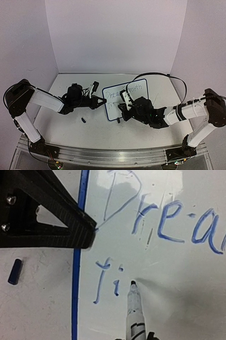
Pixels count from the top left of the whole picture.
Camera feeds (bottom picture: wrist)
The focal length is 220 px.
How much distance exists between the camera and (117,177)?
0.132 m

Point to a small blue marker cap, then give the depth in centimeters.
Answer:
(14, 270), 30.8 centimeters

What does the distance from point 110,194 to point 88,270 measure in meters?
0.060

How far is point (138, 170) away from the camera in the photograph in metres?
0.125

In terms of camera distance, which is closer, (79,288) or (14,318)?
(79,288)

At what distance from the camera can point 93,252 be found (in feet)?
0.512

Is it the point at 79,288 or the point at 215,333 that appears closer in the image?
the point at 215,333

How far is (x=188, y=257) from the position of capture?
0.131 meters

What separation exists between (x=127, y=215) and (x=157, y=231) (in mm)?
22

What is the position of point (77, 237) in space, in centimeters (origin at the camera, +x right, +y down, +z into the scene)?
(-2.5, -1.2, 15.0)

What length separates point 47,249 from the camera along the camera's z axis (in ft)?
1.100

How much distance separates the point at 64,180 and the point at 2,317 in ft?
1.063

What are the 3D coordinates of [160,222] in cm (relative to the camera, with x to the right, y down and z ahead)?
(3.0, -2.0, 13.1)

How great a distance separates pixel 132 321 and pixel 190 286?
0.051 m

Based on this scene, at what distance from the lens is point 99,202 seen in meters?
0.142

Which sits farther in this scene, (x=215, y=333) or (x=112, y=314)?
(x=112, y=314)

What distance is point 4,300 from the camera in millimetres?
283

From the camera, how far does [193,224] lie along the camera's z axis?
12.3 cm
